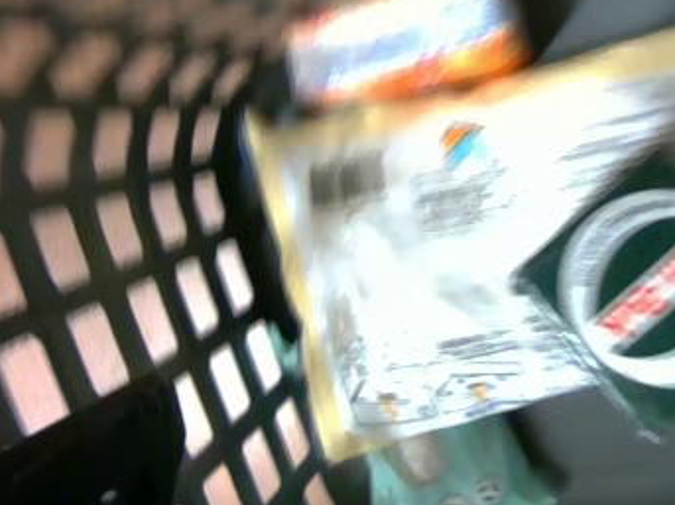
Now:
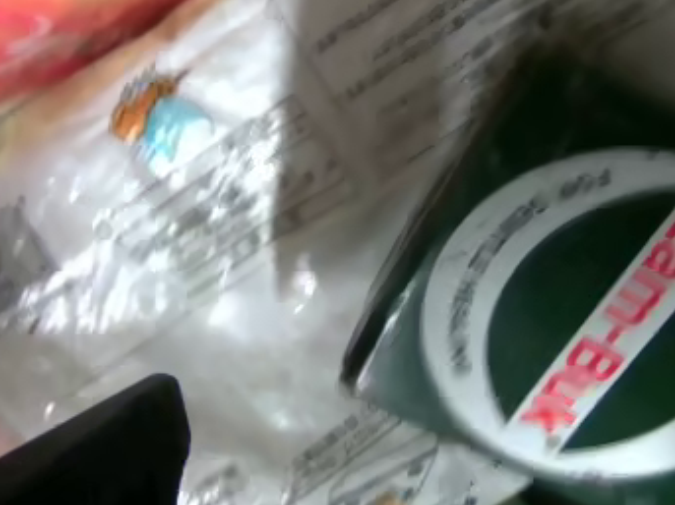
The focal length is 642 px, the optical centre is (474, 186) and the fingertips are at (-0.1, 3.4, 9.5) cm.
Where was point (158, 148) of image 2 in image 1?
[456, 155]
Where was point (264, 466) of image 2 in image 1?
[426, 340]
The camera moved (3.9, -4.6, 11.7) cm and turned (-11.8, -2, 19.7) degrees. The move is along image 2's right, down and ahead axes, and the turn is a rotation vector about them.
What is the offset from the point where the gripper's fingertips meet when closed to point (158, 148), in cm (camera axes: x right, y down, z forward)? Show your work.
Same point in image 1: (456, 155)
Lens distortion: small
Without the rotation = (456, 155) rotated by (11.8, 2, -19.7) degrees = (445, 26)
Shift in x = 445 - 158 = 287 px
Pixels from centre = 445 - 474 = -29 px
Depth = (focal length * move right - pixels from centre * move ahead) / shift = (642 * 3.9 - (-29) * 11.7) / 287 = (2503.8 - (-339.3)) / 287 = 2843.1 / 287 = 9.9 cm
Right of the camera = (x - centre x) * depth / focal length = (158 - 474) * 9.9 / 642 = -4.9 cm
Down from the camera = (y - centre y) * depth / focal length = (148 - 186) * 9.9 / 642 = -0.6 cm
Offset = (right, down, depth) - fingertips = (-4.9, -0.6, 9.9) - (-0.1, 3.4, 9.5) = (-4.8, -4.0, 0.4) cm
Between the fingers? no
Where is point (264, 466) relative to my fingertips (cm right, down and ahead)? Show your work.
Same point in image 1: (426, 340)
Lens distortion: small
Without the rotation = (426, 340) rotated by (11.8, 2, -19.7) degrees = (480, 210)
Shift in y = 210 - 466 = -256 px
Pixels from centre = 210 - 186 = 24 px
Depth = (focal length * move down - pixels from centre * move ahead) / shift = (642 * (-4.6) - 24 * 11.7) / (-256) = (-2953.2 - 280.8) / (-256) = -3234 / (-256) = 12.6 cm
Right of the camera = (x - centre x) * depth / focal length = (264 - 474) * 12.6 / 642 = -4.1 cm
Down from the camera = (y - centre y) * depth / focal length = (466 - 186) * 12.6 / 642 = 5.5 cm
Offset = (right, down, depth) - fingertips = (-4.1, 5.5, 12.6) - (-0.1, 3.4, 9.5) = (-4.0, 2.1, 3.1) cm
Between the fingers? no
